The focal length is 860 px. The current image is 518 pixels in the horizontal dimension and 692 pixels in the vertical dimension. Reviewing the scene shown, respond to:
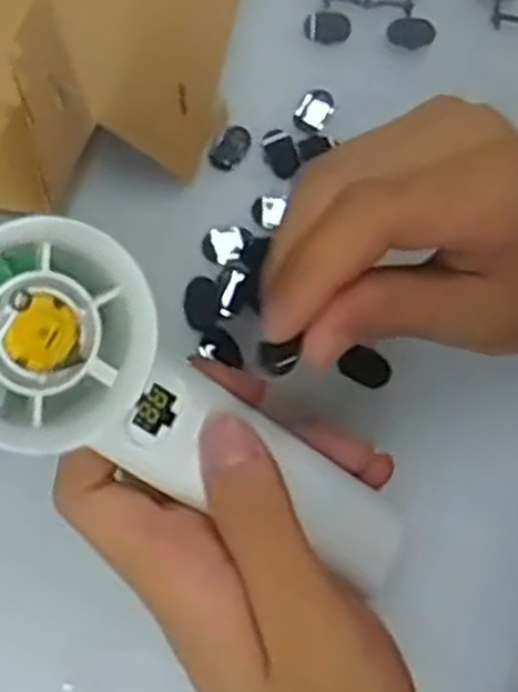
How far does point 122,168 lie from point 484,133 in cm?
14.3

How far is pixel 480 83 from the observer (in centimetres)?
36.3

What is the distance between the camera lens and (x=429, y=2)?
0.35m

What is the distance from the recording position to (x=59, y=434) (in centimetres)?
21.5

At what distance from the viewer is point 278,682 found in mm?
222

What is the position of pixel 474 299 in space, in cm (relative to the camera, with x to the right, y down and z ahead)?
(5.8, -1.4, 23.9)

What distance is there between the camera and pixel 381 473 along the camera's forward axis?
287mm

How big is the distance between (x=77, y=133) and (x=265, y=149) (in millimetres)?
82

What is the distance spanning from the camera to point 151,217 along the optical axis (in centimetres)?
32.1

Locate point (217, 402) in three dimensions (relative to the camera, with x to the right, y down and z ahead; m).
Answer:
(-0.012, 0.015, 0.243)

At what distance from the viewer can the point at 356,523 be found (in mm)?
268

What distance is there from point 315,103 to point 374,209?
143 millimetres

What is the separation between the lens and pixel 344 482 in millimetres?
272

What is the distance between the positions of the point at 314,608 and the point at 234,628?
22mm

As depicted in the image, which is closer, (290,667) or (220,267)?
(290,667)

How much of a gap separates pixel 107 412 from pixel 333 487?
0.08 meters

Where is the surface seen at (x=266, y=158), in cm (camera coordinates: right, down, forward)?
(0.3, -7.4, 33.2)

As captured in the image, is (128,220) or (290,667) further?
(128,220)

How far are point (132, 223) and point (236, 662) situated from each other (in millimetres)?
157

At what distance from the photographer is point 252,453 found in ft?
0.77
